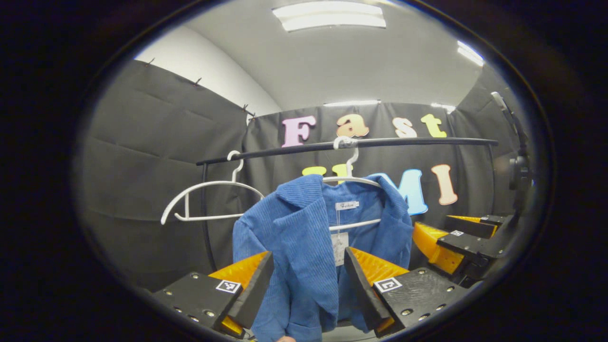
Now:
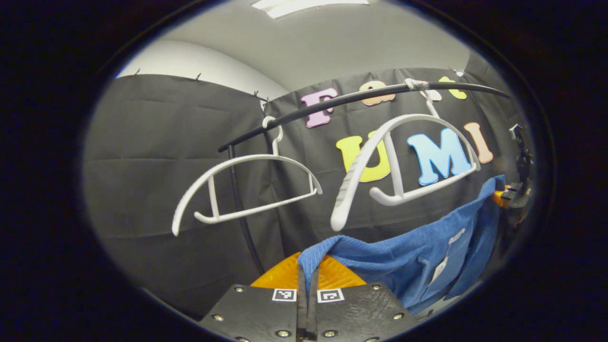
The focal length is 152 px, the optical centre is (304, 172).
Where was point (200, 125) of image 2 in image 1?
[188, 130]
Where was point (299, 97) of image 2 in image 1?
[281, 119]
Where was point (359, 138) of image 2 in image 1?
[323, 169]
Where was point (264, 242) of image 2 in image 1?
[222, 246]
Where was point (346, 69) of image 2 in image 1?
[339, 94]
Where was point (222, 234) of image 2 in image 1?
[186, 231]
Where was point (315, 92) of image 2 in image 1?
[296, 117]
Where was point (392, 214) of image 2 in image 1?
hidden
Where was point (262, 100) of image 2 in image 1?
[249, 115]
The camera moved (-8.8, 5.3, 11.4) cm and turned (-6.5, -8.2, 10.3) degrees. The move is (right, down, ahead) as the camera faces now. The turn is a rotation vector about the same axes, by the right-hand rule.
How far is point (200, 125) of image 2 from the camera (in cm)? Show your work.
Match in image 1: (188, 130)
Lens distortion: too large to triangulate
Estimated depth ≈ 75.6 cm
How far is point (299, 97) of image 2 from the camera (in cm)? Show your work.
Match in image 1: (281, 119)
Lens distortion: too large to triangulate
Estimated depth ≈ 110.6 cm
